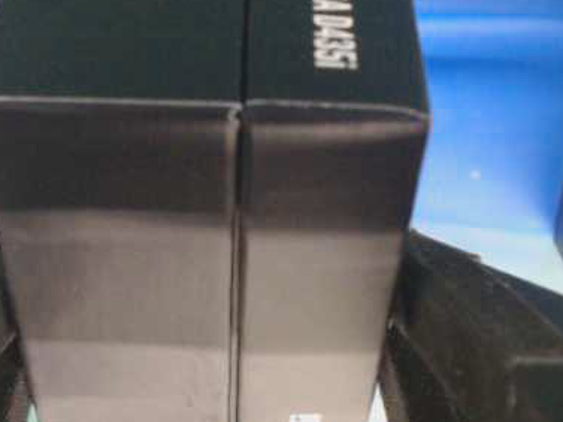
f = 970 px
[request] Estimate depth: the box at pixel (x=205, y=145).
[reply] about 9.7cm
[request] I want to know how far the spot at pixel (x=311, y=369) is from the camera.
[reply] about 13.0cm
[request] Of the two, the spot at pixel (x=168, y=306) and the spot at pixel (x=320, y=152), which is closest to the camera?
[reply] the spot at pixel (x=320, y=152)
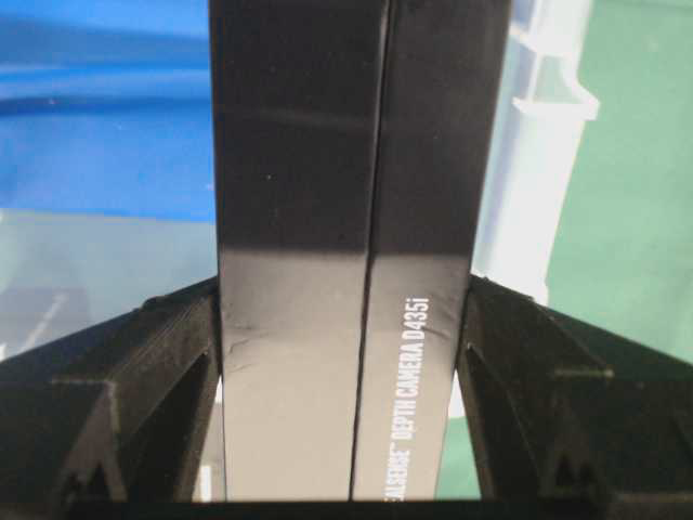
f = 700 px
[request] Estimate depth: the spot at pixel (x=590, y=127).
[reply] about 40.7cm
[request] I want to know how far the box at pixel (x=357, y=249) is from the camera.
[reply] about 13.3cm
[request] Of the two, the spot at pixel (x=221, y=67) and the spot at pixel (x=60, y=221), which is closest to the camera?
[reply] the spot at pixel (x=221, y=67)
